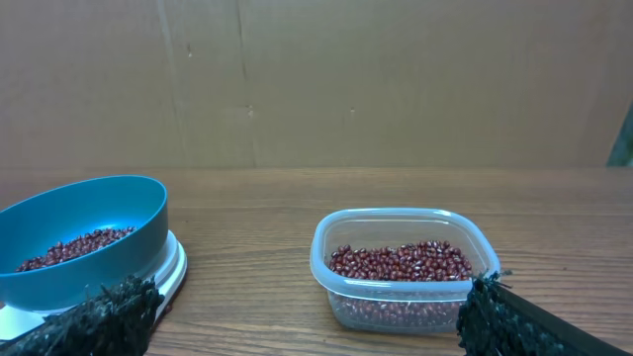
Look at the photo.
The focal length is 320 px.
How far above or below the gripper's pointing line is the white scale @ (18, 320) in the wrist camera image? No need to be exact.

down by 17 centimeters

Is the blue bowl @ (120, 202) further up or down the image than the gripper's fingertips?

up

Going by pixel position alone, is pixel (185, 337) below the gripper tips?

yes

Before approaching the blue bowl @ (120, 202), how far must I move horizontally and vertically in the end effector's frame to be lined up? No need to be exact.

left by 23 centimeters / down by 12 centimeters

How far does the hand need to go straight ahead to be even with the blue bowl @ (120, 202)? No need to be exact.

roughly 26 centimeters

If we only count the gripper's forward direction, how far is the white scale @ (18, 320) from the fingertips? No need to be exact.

roughly 14 centimeters

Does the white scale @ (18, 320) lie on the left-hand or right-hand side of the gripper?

left

